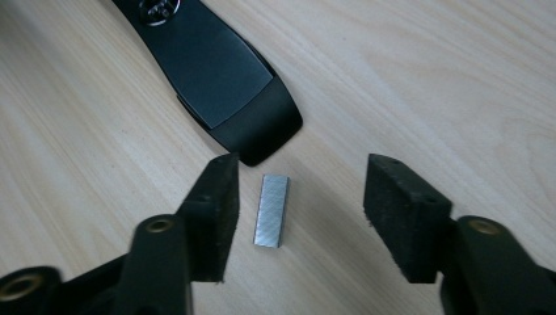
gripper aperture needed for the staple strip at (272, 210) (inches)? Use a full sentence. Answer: The staple strip at (272, 210) is roughly 0.5 inches across.
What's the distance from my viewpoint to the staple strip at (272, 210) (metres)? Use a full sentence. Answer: The depth of the staple strip at (272, 210) is 0.136 metres.
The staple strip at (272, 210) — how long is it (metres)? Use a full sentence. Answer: Physically, the staple strip at (272, 210) is about 0.033 metres in length.
